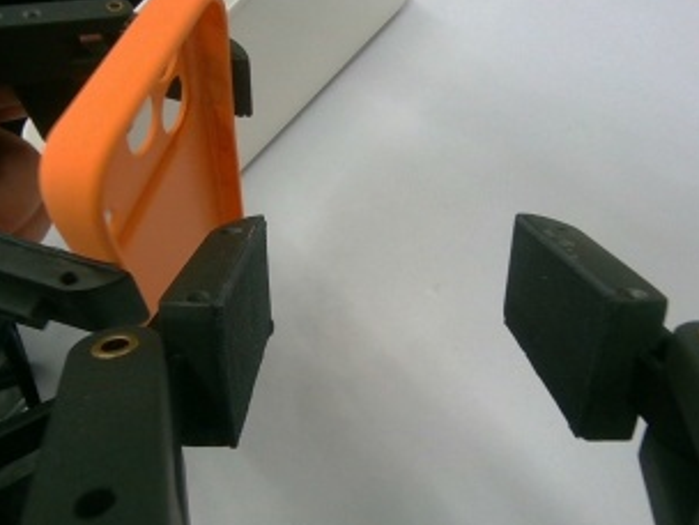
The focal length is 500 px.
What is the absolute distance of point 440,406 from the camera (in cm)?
23.4

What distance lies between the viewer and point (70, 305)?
0.105 meters

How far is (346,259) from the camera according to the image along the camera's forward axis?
0.973 feet

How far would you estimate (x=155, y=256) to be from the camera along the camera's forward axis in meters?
0.150

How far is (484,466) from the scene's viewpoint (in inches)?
8.45

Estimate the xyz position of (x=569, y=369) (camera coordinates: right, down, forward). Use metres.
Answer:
(0.038, 0.018, 0.085)

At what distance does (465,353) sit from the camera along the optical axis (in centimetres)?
24.0

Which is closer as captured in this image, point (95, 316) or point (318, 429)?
point (95, 316)

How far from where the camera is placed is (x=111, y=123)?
92 millimetres

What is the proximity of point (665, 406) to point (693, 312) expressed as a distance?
0.547 feet

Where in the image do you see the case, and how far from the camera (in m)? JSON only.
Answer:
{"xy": [155, 185], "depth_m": 0.143}

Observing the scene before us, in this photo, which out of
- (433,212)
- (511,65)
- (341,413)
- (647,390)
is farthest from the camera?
(511,65)

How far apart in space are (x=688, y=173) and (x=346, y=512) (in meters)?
0.225

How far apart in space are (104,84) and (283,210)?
0.240 metres

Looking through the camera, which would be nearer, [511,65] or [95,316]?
[95,316]

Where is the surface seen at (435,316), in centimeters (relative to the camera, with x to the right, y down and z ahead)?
(4.4, 2.8, 25.5)

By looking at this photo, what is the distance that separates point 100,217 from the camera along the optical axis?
9.5 centimetres

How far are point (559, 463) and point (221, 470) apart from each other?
172 mm
